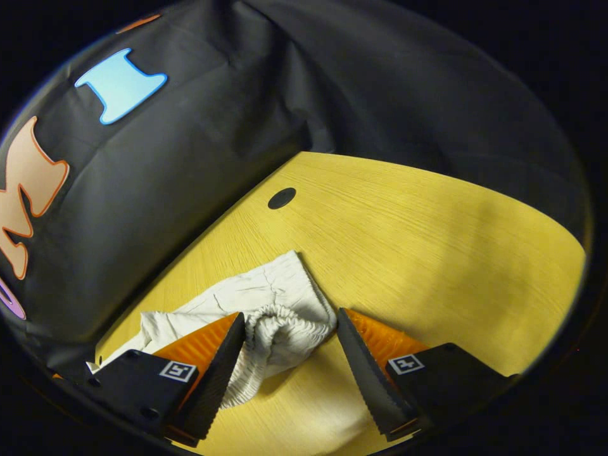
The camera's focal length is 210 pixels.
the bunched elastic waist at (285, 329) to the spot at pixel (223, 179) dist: 0.358 meters
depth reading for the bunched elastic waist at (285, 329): 0.126 meters
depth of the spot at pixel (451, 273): 0.131 meters
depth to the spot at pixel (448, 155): 0.390 meters
